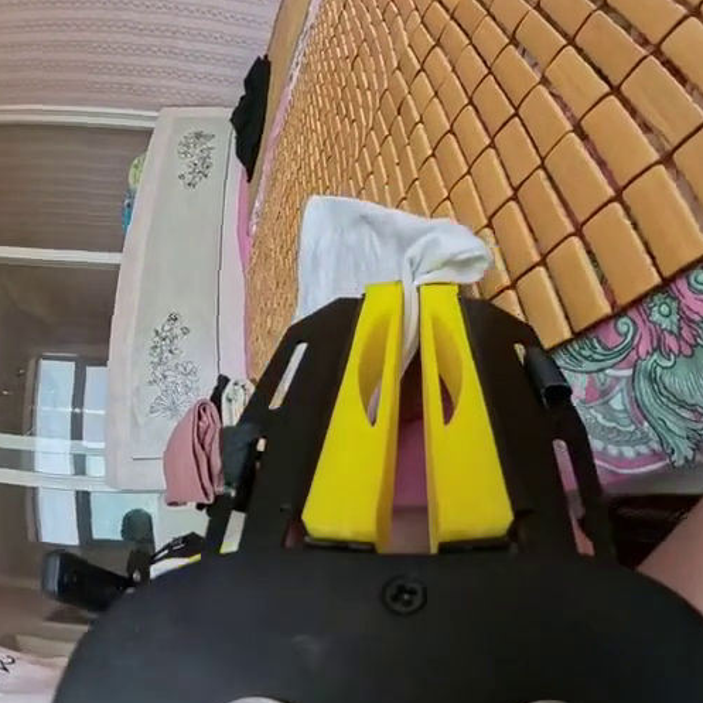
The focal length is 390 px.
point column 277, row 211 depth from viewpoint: 0.9 m
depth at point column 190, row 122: 1.9 m
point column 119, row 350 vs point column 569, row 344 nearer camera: point column 569, row 344
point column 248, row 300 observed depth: 1.5 m
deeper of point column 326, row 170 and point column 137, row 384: point column 137, row 384
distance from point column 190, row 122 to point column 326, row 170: 1.9 m
